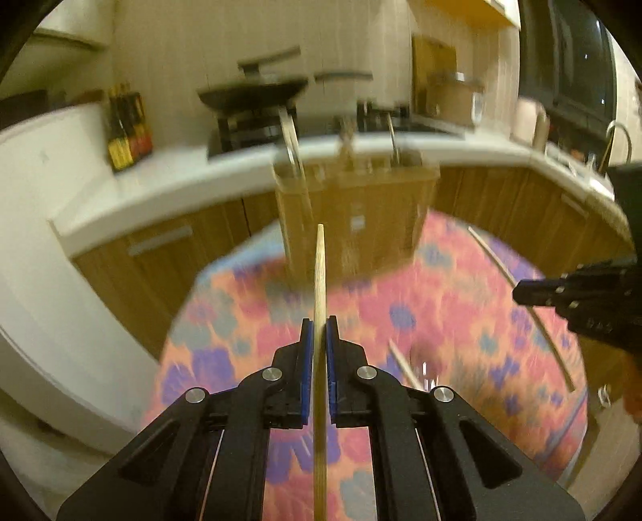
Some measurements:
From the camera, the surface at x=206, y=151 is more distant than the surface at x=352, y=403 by 403 millimetres.
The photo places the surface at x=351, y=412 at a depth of 63 millimetres.
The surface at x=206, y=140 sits 618 millimetres from the camera.
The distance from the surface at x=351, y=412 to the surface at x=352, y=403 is 4 millimetres.
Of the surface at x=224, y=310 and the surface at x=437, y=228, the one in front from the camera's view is the surface at x=224, y=310.
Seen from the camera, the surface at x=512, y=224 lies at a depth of 866 millimetres.
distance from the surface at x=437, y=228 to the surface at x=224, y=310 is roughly 374 millimetres
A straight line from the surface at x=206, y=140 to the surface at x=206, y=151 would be 212 millimetres long.
